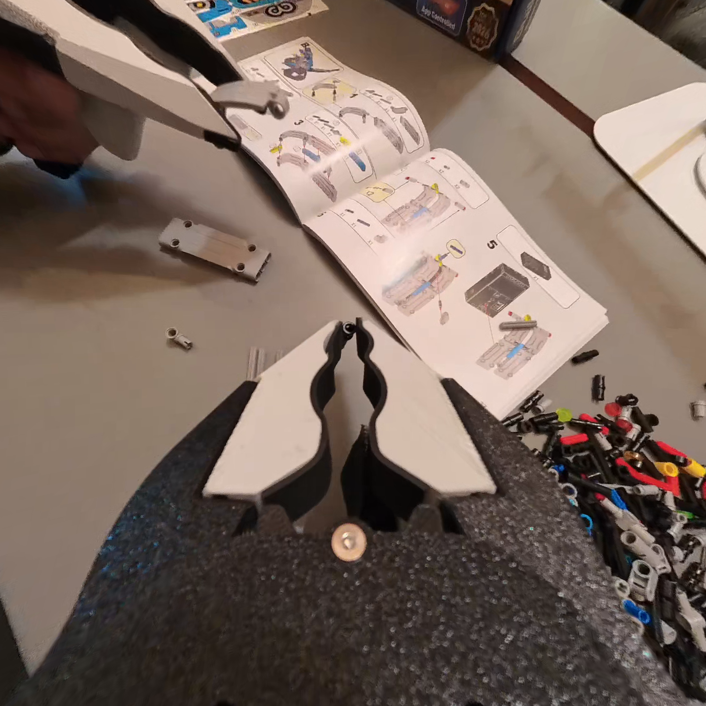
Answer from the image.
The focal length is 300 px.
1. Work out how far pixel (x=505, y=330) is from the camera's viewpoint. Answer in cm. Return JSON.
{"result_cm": 19.6}
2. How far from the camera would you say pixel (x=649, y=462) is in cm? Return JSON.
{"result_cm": 17.2}
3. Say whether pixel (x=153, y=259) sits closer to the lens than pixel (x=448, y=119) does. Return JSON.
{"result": true}
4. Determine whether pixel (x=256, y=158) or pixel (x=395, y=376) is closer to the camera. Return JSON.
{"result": "pixel (x=395, y=376)"}
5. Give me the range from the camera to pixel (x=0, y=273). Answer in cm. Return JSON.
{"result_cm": 19.3}
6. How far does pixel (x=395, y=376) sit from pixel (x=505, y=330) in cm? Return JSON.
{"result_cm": 13.5}
